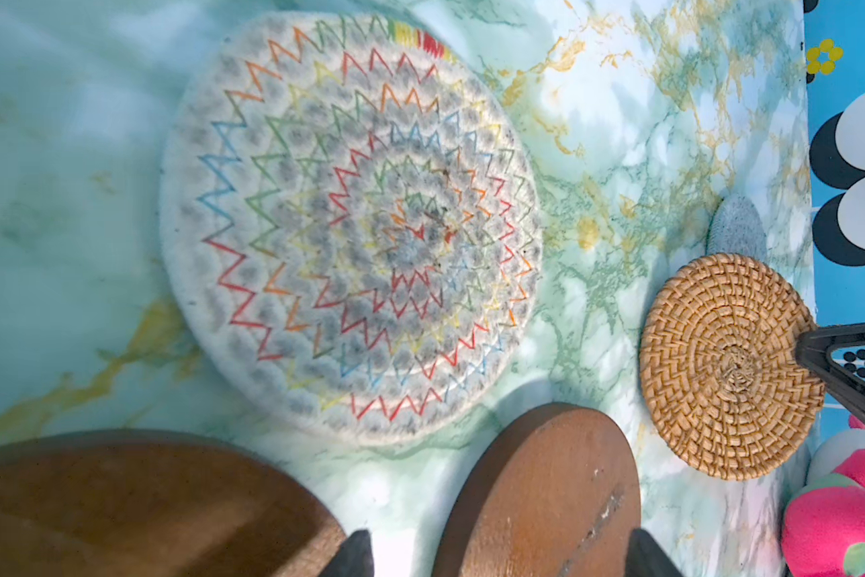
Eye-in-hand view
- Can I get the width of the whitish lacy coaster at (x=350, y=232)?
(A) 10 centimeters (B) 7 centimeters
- (A) 10 centimeters
